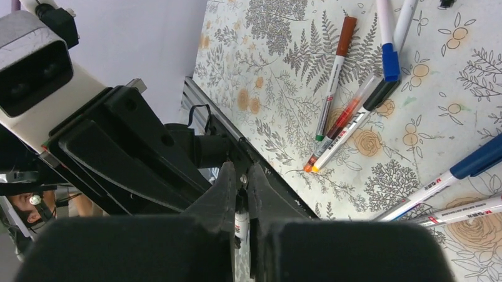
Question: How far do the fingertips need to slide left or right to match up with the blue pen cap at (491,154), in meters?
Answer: right: 0.171

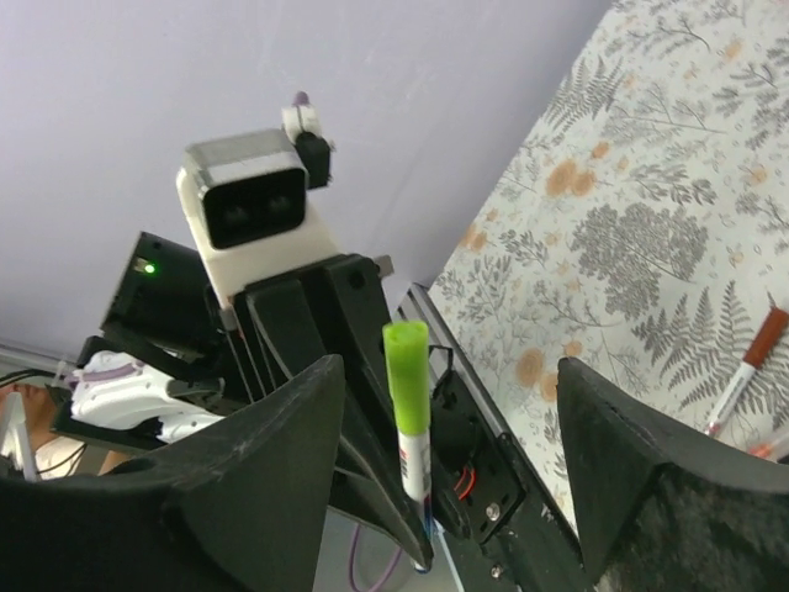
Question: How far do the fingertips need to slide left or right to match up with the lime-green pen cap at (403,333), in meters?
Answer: left: 0.014

